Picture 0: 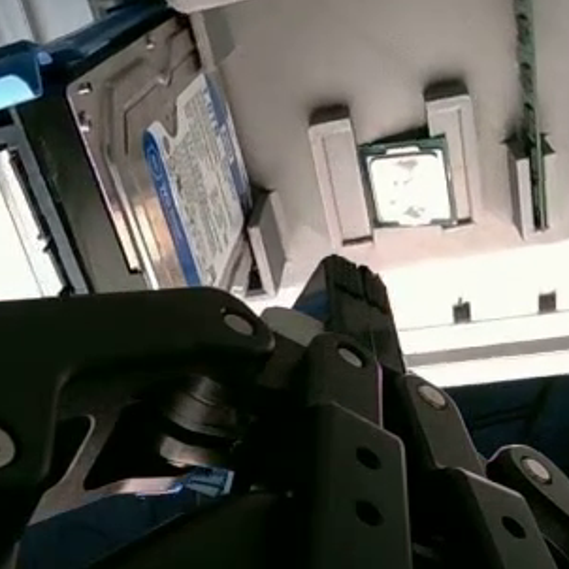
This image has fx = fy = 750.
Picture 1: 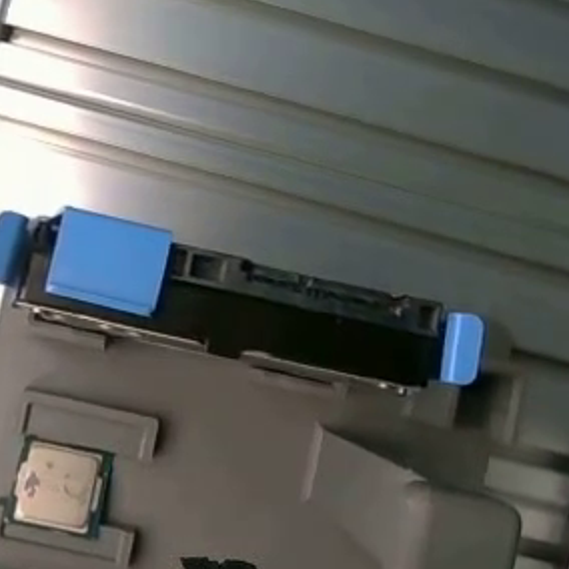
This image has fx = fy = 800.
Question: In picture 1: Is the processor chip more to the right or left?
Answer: left

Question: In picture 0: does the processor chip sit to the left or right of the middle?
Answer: right

